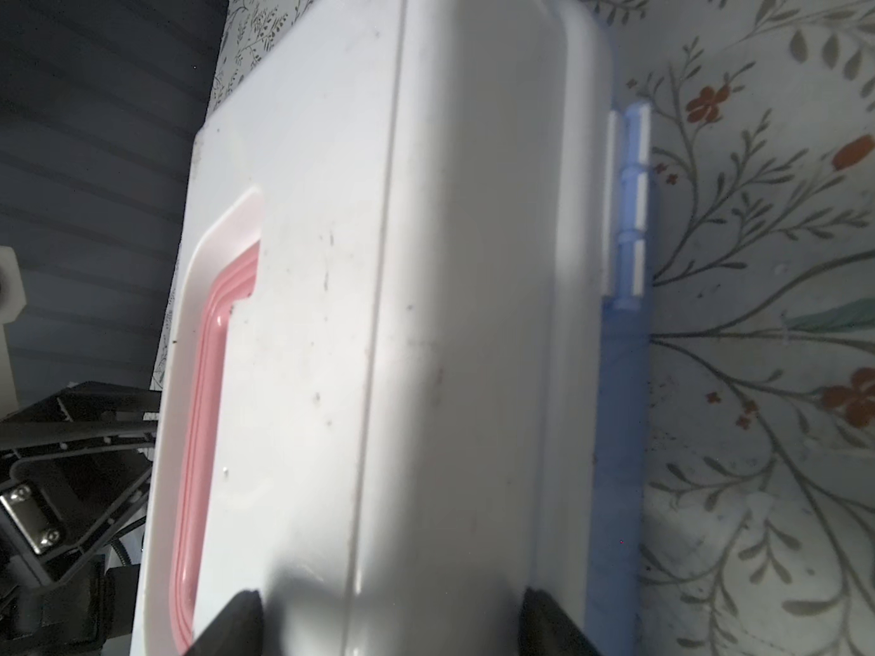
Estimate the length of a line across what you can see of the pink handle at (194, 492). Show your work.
Actual size: about 13.1 cm
Endpoints: (171, 628), (235, 258)
Apparent size = sqrt((235 - 171)^2 + (628 - 258)^2) = 375 px
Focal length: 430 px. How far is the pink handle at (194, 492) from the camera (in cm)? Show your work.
Distance from the camera = focal length * actual size / apparent size = 430 * 13.1 / 375 = 15.0 cm
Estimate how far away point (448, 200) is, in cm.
7.5
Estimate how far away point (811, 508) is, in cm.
12.4
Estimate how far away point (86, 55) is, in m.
0.539
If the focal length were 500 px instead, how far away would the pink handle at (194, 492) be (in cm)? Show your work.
Distance from the camera = focal length * actual size / apparent size = 500 * 13.1 / 375 = 17.5 cm
